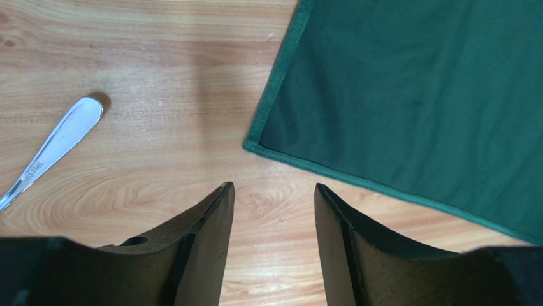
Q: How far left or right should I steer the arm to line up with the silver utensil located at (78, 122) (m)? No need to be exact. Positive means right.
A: -0.11
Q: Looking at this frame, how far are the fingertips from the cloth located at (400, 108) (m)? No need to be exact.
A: 0.12
